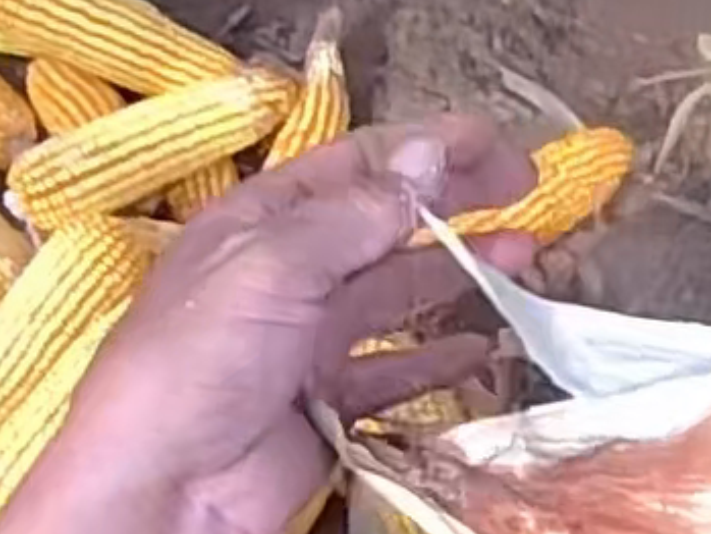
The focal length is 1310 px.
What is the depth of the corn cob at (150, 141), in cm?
84.5
